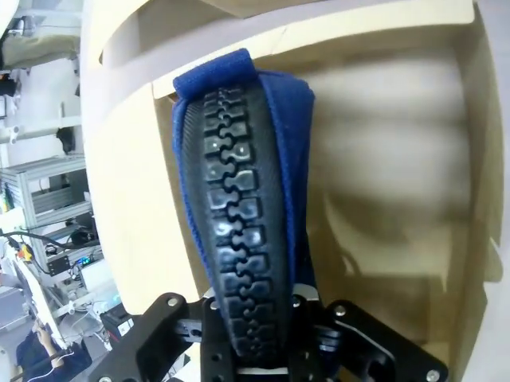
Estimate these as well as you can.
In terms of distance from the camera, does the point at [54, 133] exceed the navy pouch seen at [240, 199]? yep
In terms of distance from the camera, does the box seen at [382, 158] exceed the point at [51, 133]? nope
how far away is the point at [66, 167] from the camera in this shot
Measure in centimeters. about 153.1 cm
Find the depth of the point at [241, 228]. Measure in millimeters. about 76 mm
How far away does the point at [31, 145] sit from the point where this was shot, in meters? about 2.395 m
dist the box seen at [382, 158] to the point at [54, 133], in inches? about 108.8 in
